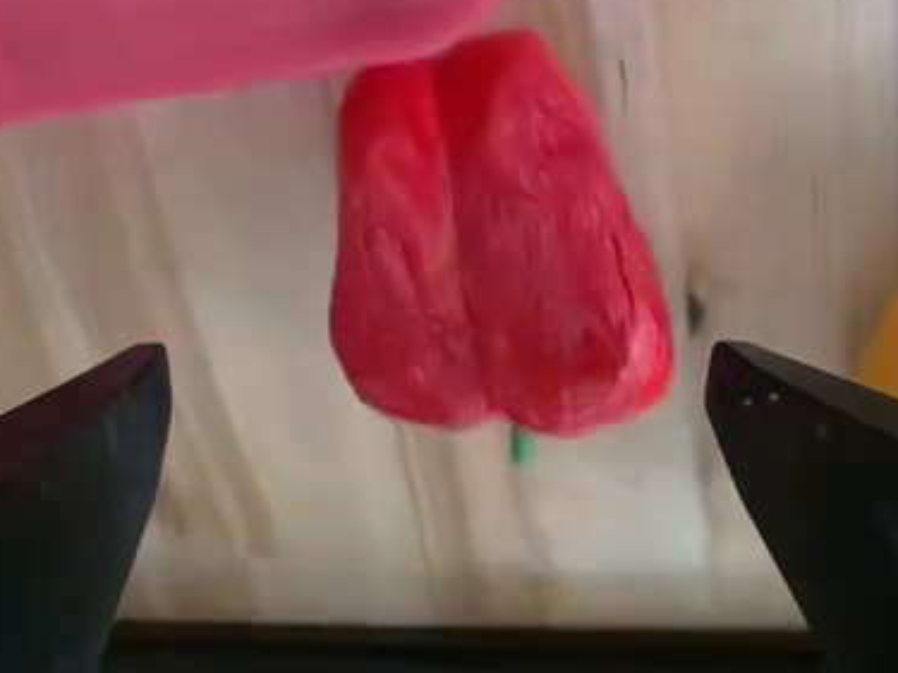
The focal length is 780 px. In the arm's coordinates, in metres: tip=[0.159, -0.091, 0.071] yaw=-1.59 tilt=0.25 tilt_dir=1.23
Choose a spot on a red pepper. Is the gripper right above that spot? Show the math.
Red pepper: pixel (492, 231)
Spot straight below the gripper: (479, 312)
Gap right in the image ≈ 0.001 m
Gap up in the image ≈ 0.014 m
Image right, in the arm's axes = (cos(yaw), sin(yaw)) = (cos(-1.59), sin(-1.59)) = (-0.019, -1.000)
Image up, in the arm's axes = (-sin(yaw), cos(yaw)) = (1.000, -0.019)
Move = gap right × image right + gap up × image up = 0.001 × (-0.019, -1.000) + 0.014 × (1.000, -0.019) = (0.014, -0.001) m
New position = tip + move = (0.159, -0.091) + (0.014, -0.001) = (0.173, -0.092) m
Length of the move = √(0.014² + (-0.001)²) = 0.014 m
Lined up (within 0.02 m)? 0.014 < 0.02, so yes
